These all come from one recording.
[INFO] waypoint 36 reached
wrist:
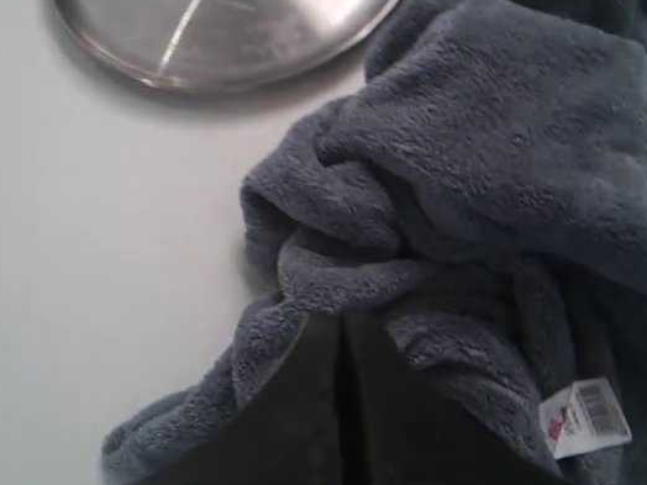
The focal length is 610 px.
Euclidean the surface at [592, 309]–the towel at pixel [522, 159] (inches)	4
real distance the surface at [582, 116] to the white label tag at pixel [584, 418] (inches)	5
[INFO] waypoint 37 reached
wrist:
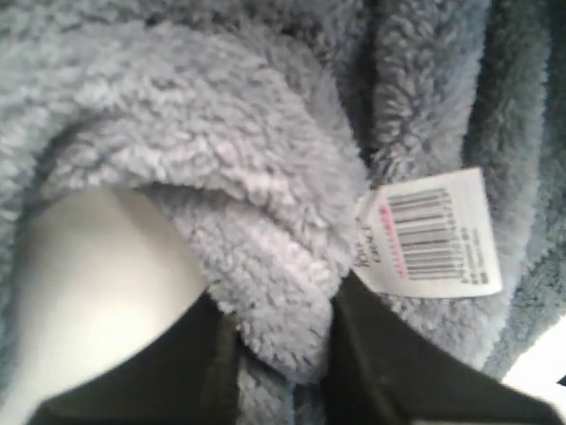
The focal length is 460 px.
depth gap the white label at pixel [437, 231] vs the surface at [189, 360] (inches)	1
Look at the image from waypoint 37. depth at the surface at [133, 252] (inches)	5
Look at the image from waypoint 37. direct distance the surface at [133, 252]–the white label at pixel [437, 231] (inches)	3
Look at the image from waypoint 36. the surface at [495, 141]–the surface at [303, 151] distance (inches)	4
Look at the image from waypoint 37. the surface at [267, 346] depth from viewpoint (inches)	4
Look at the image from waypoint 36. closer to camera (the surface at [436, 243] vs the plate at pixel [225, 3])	surface at [436, 243]
